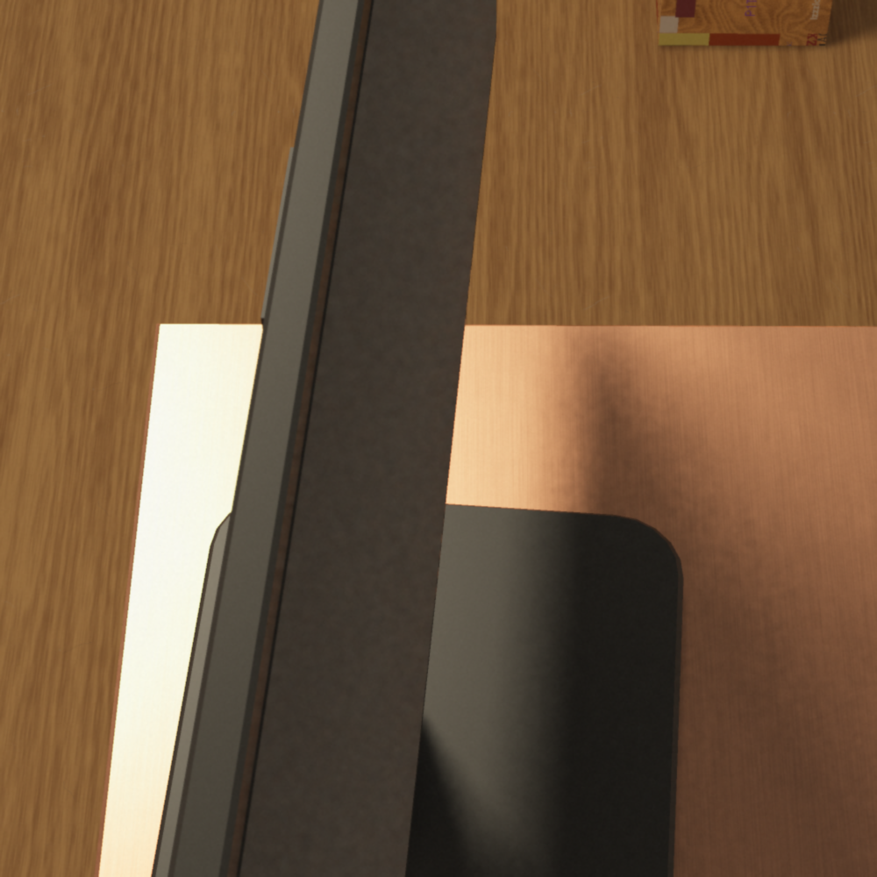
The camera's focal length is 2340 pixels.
1. Give me the range from the camera to the point at <426, 543>. Use a full sentence.
Relative to the camera, the point at <426, 543> sits at a depth of 0.664 m.
2. How much distance lies between the point at <595, 446> and the point at <521, 842>, point to point? Use a full sentence.
The real-world distance between the point at <595, 446> and the point at <521, 842> is approximately 0.171 m.
3. Is the point at <595, 446> nearer the camera than the point at <619, 246> is?
yes
4. I need to know which is nearer the camera, the point at <395, 59> or the point at <521, 842>. Use a full sentence.
Between the point at <395, 59> and the point at <521, 842>, the one more in the foreground is the point at <395, 59>.
5. distance camera the point at <483, 771>
Tell me briefly.
The depth of the point at <483, 771> is 0.784 m.
6. How far is the point at <537, 520> from me, looking through this camera? Use a full sentence.
The z-distance from the camera to the point at <537, 520> is 0.843 m.
7. how far away is the point at <483, 771> from the point at <395, 59>
Use a full sentence.
The estimated distance from the point at <483, 771> to the point at <395, 59> is 0.362 m.
